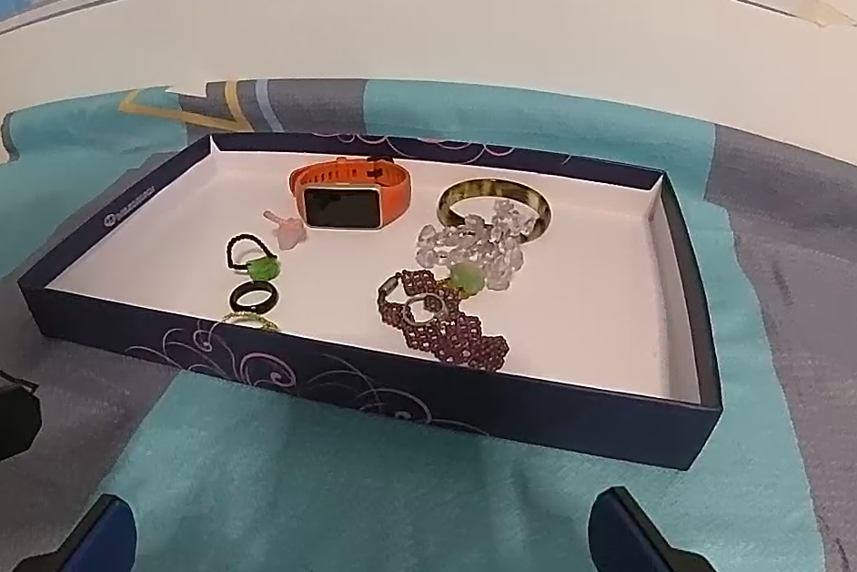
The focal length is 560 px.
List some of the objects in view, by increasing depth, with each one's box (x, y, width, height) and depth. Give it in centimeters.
- dark blue box lid: [19, 133, 703, 335]; 15.7 cm
- dark red bead bracelet: [378, 270, 131, 102]; 22.1 cm
- orange smartwatch: [289, 158, 122, 72]; 28.4 cm
- pink hair clip: [264, 210, 44, 40]; 28.4 cm
- green brown bangle: [437, 179, 115, 63]; 30.5 cm

